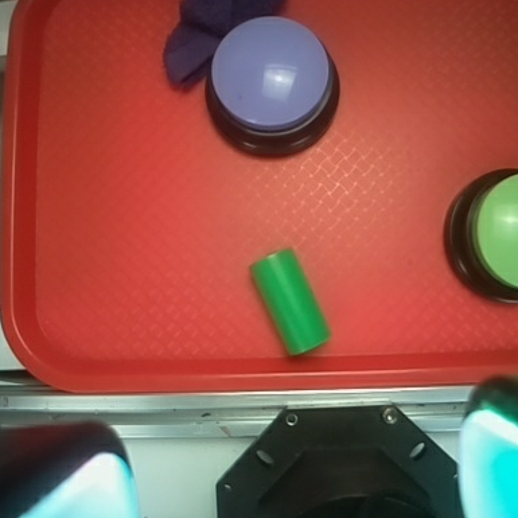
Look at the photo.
Need depth of the lavender-blue button from the camera. I need it in cm. Roughly is fine. Don't use digits. twenty-six centimetres
How far is the cylinder near (288, 302) located from the tray near (97, 228), in cm? Roughly is fine. Don't use digits. fourteen centimetres
The length of the cylinder is what, in cm? Roughly is fine. Don't use digits. six centimetres
Give the 3D distance separating the lavender-blue button near (272, 81) and the cloth near (211, 12). I need it in cm. Roughly is fine. Don't use digits. seven centimetres
Teleop here, how wide is the cylinder so I can set the jaws, in cm? Roughly is fine. Don't use digits. three centimetres
